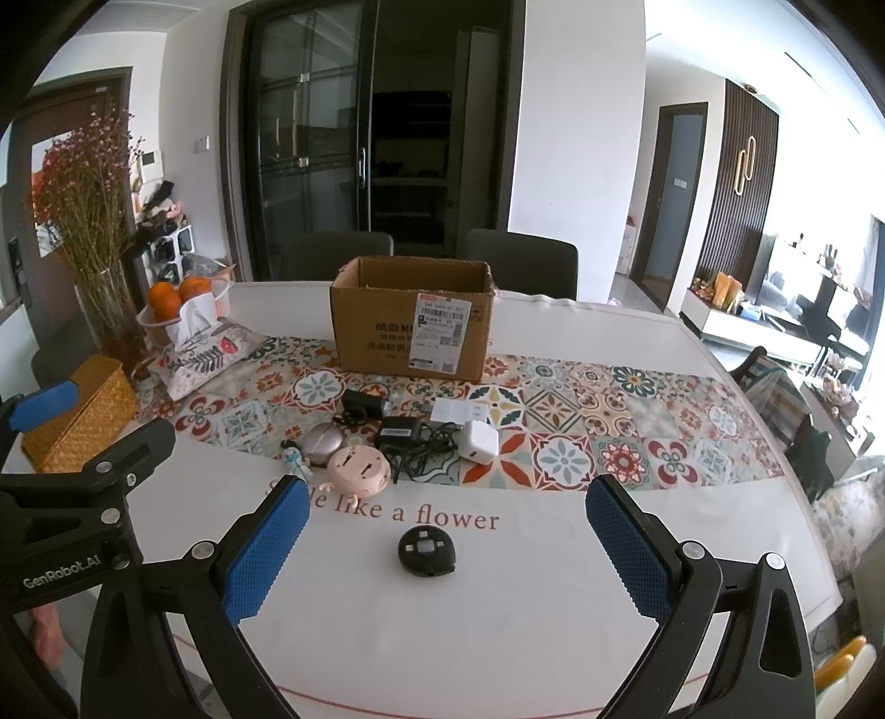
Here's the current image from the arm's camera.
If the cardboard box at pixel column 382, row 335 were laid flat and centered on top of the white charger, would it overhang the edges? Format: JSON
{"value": "yes"}
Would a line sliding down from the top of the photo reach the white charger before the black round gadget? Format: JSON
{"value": "yes"}
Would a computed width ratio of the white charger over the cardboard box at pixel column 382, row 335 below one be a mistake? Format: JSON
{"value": "no"}
